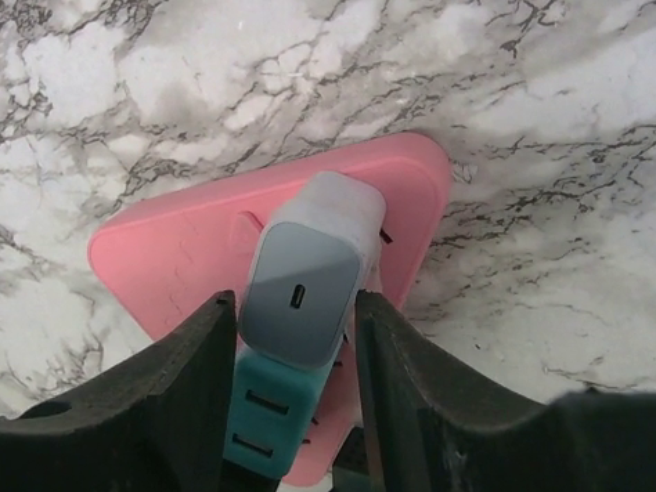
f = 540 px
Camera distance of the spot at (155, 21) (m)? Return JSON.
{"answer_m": 0.216}
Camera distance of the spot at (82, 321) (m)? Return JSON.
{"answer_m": 0.300}
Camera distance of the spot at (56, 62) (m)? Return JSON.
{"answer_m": 0.244}
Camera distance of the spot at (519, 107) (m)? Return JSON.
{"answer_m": 0.172}
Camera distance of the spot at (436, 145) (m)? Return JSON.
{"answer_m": 0.181}
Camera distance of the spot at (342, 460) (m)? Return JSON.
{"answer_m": 0.219}
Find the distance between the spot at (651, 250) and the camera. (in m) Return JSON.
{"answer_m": 0.172}
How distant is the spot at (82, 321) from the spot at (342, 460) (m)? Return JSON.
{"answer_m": 0.170}
